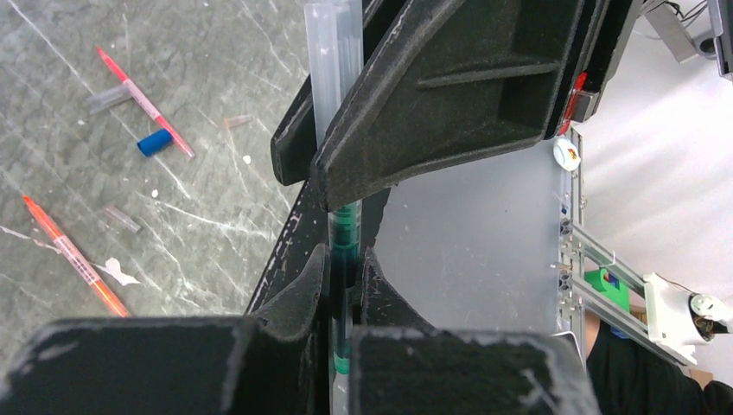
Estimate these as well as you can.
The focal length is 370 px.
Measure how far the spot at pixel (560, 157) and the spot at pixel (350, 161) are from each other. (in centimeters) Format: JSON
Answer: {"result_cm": 84.9}
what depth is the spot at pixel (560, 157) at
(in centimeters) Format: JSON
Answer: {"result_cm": 80.9}
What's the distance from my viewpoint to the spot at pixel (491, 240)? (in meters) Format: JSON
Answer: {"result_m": 0.619}
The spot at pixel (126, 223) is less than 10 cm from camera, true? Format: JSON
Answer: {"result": false}
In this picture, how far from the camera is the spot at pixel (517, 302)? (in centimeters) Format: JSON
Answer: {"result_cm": 60.8}
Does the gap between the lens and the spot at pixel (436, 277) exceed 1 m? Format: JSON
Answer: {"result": false}
